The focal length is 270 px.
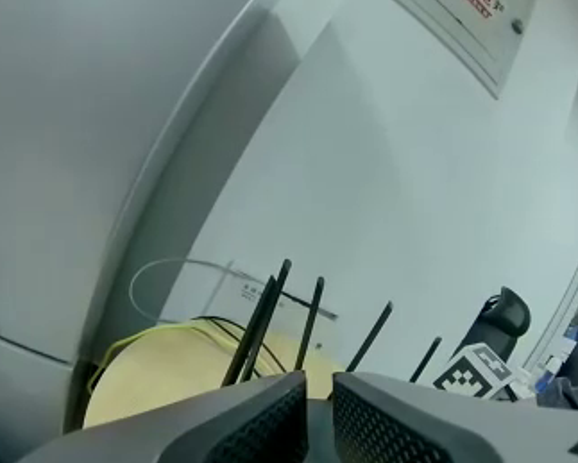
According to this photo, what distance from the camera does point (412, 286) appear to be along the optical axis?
2.352 ft

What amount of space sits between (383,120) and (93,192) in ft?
1.995

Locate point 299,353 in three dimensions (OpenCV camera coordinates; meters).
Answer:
(0.012, 0.174, 0.366)

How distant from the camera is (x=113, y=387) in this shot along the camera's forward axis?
273mm

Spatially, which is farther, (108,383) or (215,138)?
(215,138)

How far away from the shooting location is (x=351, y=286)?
68.6 cm

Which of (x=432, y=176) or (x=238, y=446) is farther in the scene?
(x=432, y=176)

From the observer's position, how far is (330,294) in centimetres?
68.2

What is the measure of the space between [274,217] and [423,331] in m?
0.590

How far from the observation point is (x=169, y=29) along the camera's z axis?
0.734ft

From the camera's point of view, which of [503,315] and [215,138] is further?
[503,315]

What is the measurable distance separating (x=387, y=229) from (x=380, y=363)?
431 mm

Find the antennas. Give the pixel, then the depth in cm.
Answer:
(262, 317), 25.3 cm

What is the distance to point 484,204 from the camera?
702mm

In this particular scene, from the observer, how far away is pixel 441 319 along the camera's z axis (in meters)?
0.759

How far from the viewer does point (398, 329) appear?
2.426 ft

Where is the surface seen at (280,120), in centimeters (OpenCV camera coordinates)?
(-2.4, -24.8, 58.2)

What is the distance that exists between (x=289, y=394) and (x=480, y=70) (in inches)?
37.14
